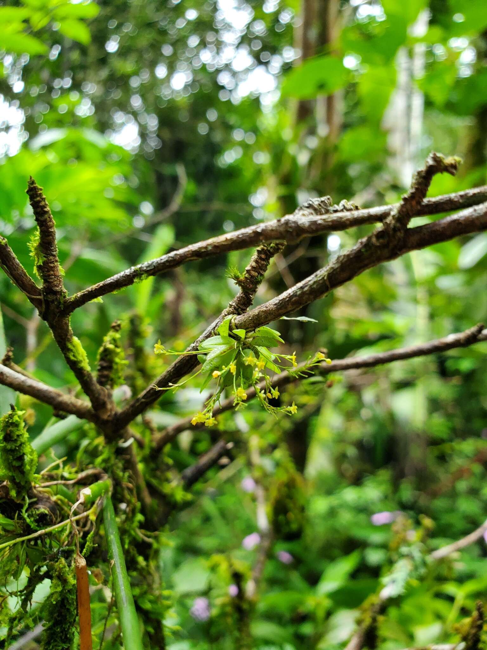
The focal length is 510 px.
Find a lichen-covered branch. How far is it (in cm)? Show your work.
Pixel: (191, 361)
Endpoints: (119, 427), (281, 244)
Span in pixels = √((281 − 119)² + (427 − 244)²) = 244 px
Real span ≈ 14.4 cm
Distance from the camera = focal length × real span / span in pixels = 510 × 14.4 / 244 = 30.1 cm
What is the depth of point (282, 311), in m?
0.289
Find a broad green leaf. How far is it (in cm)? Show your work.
Pixel: (315, 78)
Endpoints: (282, 88), (347, 69)
Span in pixels = √((347 − 282)² + (88 − 69)²) = 68 px
Real span ≈ 11.1 cm
Distance from the camera = focal length × real span / span in pixels = 510 × 11.1 / 68 = 83.2 cm
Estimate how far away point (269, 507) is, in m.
0.752
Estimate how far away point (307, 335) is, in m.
0.943
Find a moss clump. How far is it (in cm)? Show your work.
Pixel: (112, 359)
Endpoints: (110, 387), (115, 320)
Span in pixels = √((115 − 110)² + (387 − 320)²) = 67 px
Real span ≈ 5.1 cm
Distance from the camera = focal length × real span / span in pixels = 510 × 5.1 / 67 = 38.8 cm
